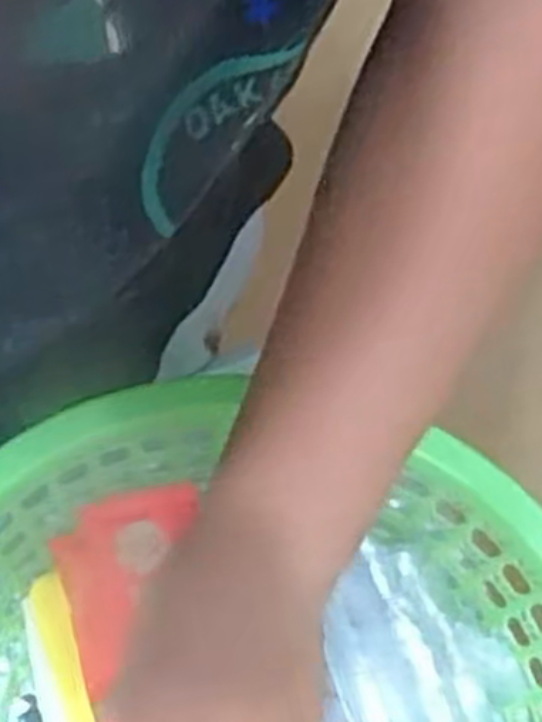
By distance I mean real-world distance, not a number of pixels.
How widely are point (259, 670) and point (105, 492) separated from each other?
0.454 feet

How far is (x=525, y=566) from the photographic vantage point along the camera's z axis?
1.485 feet

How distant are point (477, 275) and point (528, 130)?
0.149 ft

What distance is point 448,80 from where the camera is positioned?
0.34 m

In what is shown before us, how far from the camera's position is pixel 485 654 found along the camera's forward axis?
0.47 meters

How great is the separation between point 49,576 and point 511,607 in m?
0.21

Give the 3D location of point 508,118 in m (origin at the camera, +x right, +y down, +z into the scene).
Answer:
(0.070, -0.072, 0.337)

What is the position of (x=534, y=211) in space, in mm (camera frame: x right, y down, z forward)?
(81, -46, 348)

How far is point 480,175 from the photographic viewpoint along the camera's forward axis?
341mm

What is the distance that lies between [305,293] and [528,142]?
8.2cm

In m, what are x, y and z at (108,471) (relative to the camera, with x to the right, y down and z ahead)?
(-0.075, 0.051, 0.476)

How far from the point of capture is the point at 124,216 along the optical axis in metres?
0.31

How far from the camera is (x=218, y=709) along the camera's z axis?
380 mm

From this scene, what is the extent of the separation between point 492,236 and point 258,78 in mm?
105

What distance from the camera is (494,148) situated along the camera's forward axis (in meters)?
0.34

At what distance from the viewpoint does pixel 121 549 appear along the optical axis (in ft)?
1.59

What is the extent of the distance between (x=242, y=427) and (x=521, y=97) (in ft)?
0.45

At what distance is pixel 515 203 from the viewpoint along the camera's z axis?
34.6 cm
